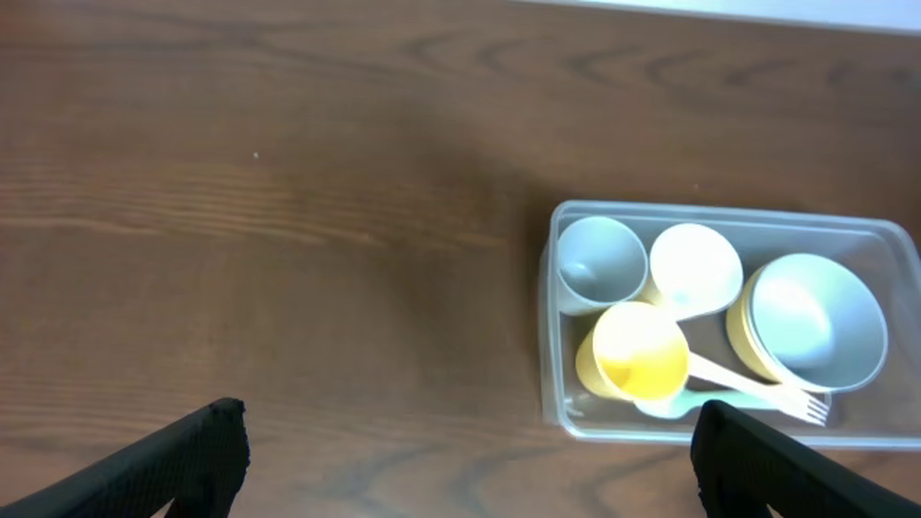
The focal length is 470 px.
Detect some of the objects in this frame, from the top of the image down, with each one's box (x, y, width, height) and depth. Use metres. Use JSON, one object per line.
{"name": "clear plastic bin", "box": [538, 200, 383, 249], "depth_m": 0.442}
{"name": "white cup", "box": [557, 216, 92, 99], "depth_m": 0.431}
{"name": "white cup", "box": [639, 223, 105, 98], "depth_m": 0.382}
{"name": "yellow bowl", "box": [727, 269, 53, 112], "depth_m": 0.411}
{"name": "yellow cup", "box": [576, 302, 113, 99], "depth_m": 0.388}
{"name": "white fork", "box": [689, 353, 140, 73], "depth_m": 0.421}

